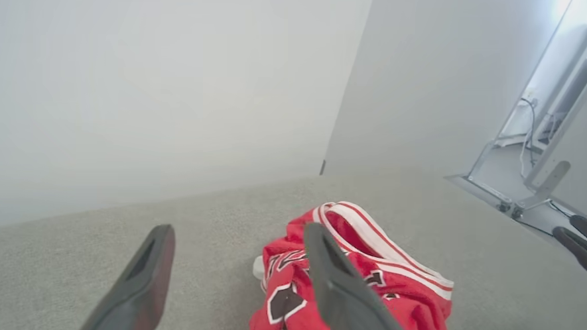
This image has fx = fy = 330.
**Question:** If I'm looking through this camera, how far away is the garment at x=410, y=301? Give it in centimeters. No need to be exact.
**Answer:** 24 cm

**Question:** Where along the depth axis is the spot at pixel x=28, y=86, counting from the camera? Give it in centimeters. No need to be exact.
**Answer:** 41 cm

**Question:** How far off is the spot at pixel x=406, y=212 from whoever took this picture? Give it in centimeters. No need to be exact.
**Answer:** 57 cm

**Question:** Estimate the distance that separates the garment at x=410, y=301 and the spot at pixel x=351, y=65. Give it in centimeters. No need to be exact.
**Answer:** 64 cm

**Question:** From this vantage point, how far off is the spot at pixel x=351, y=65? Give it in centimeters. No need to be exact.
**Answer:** 79 cm

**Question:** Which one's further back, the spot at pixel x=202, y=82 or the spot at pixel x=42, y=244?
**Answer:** The spot at pixel x=202, y=82

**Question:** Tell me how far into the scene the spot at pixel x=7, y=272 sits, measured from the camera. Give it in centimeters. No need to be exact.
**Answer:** 29 cm

